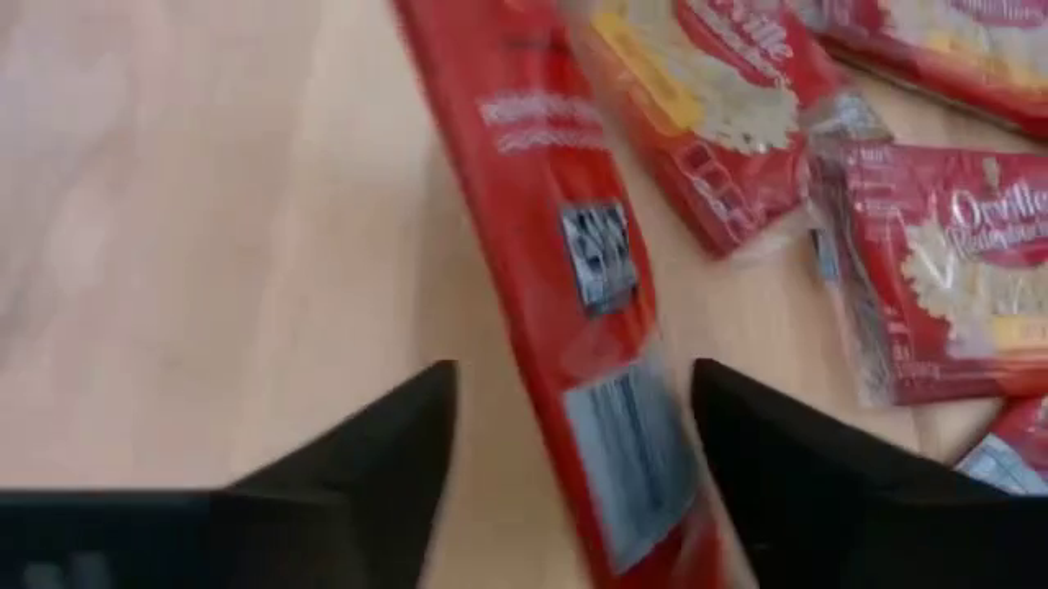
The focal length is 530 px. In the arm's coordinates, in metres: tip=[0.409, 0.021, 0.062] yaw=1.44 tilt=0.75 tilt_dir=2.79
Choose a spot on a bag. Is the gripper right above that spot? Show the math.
Bag: pixel (565, 246)
Spot straight below the gripper: (577, 391)
Error right in the image: about -0.010 m
Error up in the image: about 0.016 m
Image right, in the arm's axes = (cos(yaw), sin(yaw)) = (cos(1.44), sin(1.44)) = (0.130, 0.991)
Image up, in the arm's axes = (-sin(yaw), cos(yaw)) = (-0.991, 0.130)
Move = error right * image right + error up * image up = -0.010 * (0.130, 0.991) + 0.016 * (-0.991, 0.130) = (-0.017, -0.008) m
New position = tip + move = (0.409, 0.021) + (-0.017, -0.008) = (0.392, 0.013) m
Distance to move = sqrt((-0.017)^2 + (-0.008)^2) = 0.019 m
Lined up (within 0.02 m)? 0.019 < 0.02, so yes
